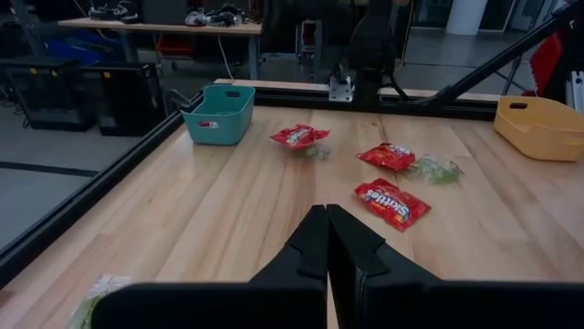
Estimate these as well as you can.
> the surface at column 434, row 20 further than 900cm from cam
no
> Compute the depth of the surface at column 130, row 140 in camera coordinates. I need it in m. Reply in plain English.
From the lens, the surface at column 130, row 140 is about 2.263m away.
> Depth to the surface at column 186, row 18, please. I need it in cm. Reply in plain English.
The range from the camera to the surface at column 186, row 18 is 221.9cm.
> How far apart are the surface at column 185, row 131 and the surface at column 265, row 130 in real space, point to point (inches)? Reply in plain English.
Going straight from the surface at column 185, row 131 to the surface at column 265, row 130 covers 5.8in.
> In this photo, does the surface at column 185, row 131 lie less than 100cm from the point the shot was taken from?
yes
